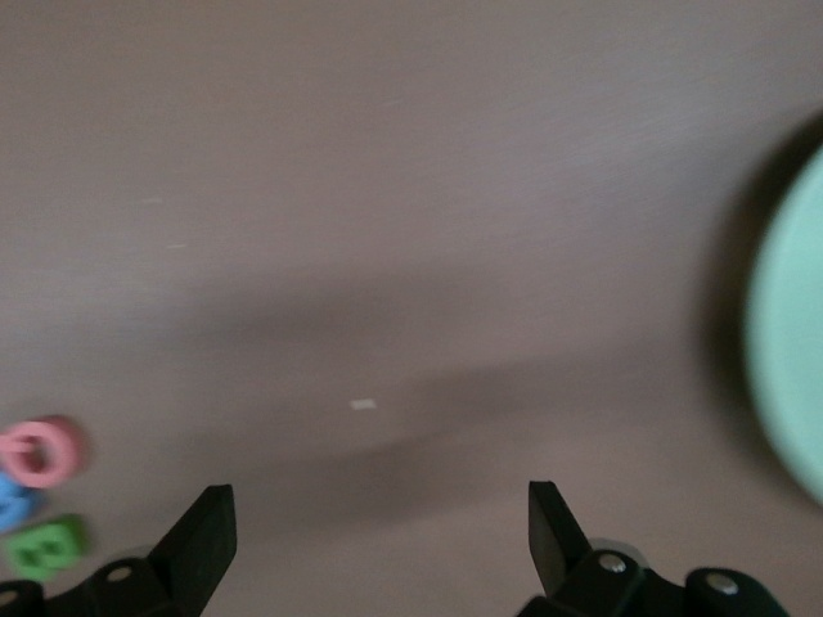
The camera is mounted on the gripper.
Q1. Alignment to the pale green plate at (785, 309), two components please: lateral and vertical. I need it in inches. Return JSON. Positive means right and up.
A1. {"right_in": 6.4, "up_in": 2.2}

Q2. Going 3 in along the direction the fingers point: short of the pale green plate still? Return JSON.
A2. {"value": false}

